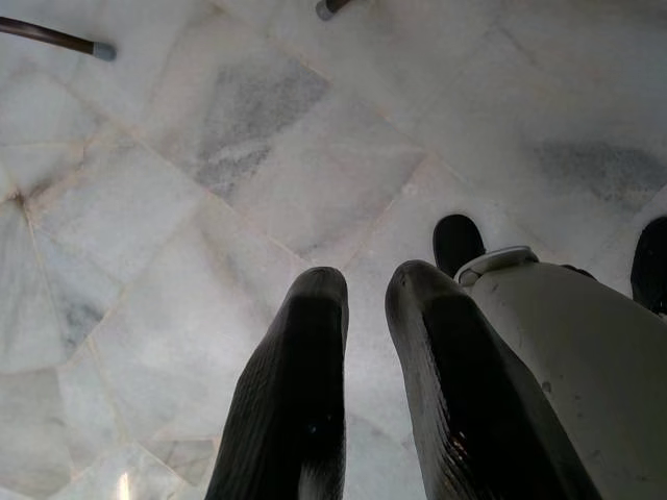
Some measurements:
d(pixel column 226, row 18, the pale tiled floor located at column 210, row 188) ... 27.1 centimetres
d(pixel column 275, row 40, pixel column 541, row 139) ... 42.9 centimetres
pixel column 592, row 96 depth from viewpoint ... 59.1 centimetres
